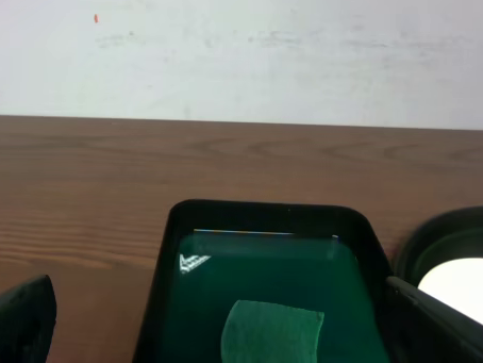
[INFO] distance, fingertips to the green sponge at (x=271, y=331): 16.3 cm
